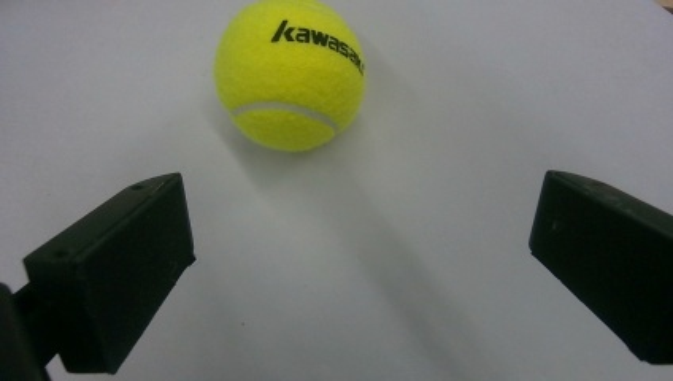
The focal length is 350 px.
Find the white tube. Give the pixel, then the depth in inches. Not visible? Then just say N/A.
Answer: N/A
distance from camera to the surface at <584, 278> in inches? Tell me briefly.
Answer: Roughly 3.0 inches.
Find a ball and give the pixel. Not visible? Then just say N/A.
Answer: <289, 73>
